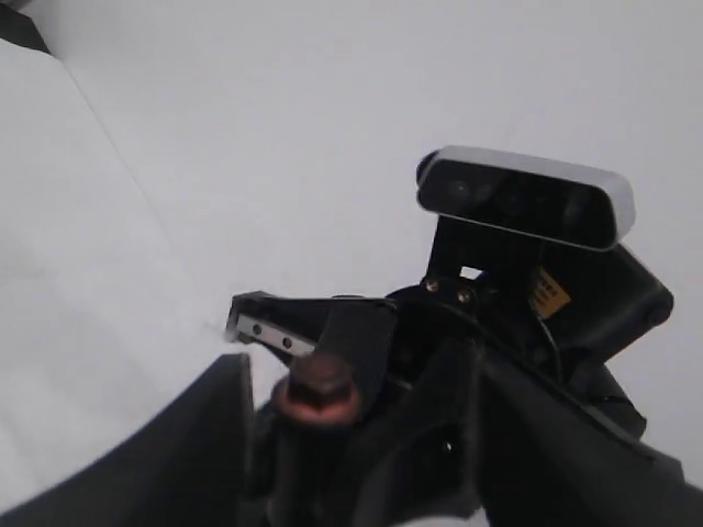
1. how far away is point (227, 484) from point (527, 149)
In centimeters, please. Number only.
61.2
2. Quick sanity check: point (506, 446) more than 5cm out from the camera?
yes
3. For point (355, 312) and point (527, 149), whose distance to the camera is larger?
point (527, 149)
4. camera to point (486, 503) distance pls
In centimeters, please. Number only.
10.4
